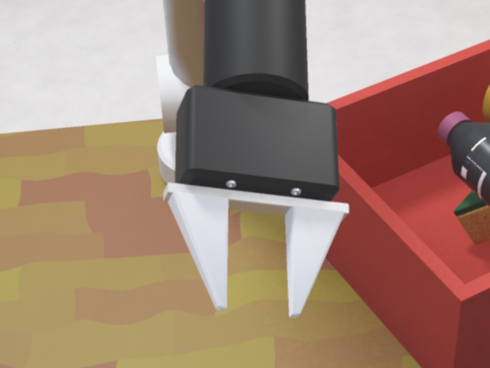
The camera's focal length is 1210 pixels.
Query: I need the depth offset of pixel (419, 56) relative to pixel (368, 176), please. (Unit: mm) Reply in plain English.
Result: The offset in depth of pixel (419, 56) relative to pixel (368, 176) is 1261 millimetres.
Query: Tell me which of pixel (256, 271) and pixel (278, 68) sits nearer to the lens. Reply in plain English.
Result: The nearer to the camera, of pixel (256, 271) and pixel (278, 68), is pixel (278, 68).
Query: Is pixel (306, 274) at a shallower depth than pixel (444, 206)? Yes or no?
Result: yes
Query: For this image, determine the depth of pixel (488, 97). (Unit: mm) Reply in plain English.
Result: Measured from the camera, pixel (488, 97) is 1094 millimetres away.
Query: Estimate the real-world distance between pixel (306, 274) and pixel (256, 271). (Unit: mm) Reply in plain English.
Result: Measured in 3D, the distance from pixel (306, 274) to pixel (256, 271) is 515 millimetres.
